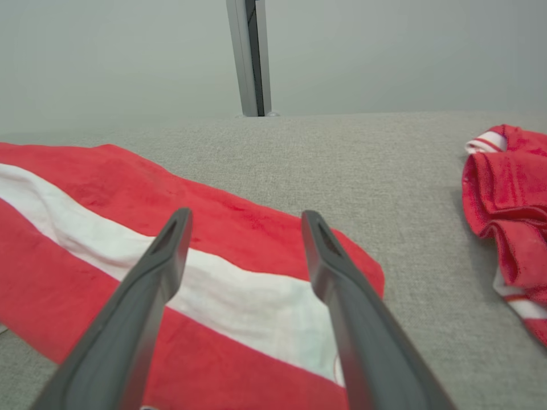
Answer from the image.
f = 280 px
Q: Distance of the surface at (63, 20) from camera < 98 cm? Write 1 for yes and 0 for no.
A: 1
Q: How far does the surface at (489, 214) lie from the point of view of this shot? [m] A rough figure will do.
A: About 0.18 m.
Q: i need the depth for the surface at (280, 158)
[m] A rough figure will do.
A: About 0.26 m.
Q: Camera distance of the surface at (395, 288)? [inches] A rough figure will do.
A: About 6 in.
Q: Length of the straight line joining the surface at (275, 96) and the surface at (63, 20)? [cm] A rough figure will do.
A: About 49 cm.
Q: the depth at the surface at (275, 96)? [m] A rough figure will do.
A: About 0.64 m.
